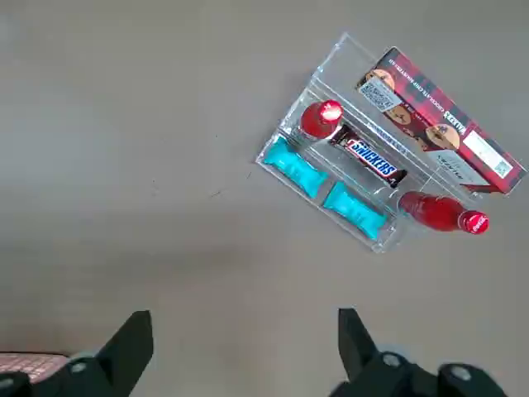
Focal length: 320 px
1. After a horizontal flip (left swapped with right), which half of the image would the bottle @ 443,214 be in, right or left?
(A) right
(B) left
B
2. Is it false that the bottle @ 443,214 sits left of the photo's centre?
(A) no
(B) yes
B
